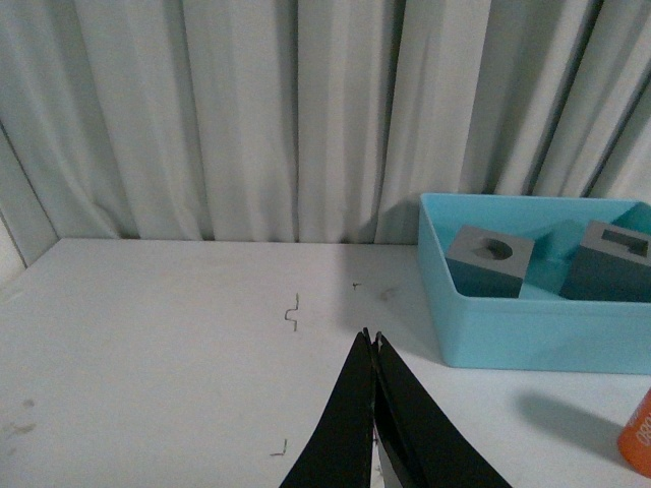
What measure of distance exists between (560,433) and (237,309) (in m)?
0.370

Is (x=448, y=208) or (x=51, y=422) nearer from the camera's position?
(x=51, y=422)

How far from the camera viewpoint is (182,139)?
54.9cm

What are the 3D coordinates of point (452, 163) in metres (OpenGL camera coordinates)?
(0.174, 0.120, -0.555)

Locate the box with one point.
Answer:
[529, 325]

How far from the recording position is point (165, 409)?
0.391 metres

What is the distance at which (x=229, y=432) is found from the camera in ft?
1.214

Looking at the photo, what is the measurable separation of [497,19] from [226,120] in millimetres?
346

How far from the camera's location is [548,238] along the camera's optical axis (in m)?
0.591

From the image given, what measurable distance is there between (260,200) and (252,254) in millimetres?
83

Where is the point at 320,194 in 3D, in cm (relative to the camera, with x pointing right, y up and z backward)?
(-0.6, 8.0, -58.7)

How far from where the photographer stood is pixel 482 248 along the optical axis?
499 millimetres

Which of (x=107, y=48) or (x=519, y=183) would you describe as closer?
(x=107, y=48)

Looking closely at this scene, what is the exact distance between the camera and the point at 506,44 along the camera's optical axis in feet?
1.589

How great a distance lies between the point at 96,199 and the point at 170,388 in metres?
0.351

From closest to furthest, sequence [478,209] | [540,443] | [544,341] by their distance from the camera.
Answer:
[540,443], [544,341], [478,209]

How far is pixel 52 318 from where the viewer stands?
1.627 feet

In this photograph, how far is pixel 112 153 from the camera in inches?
22.20
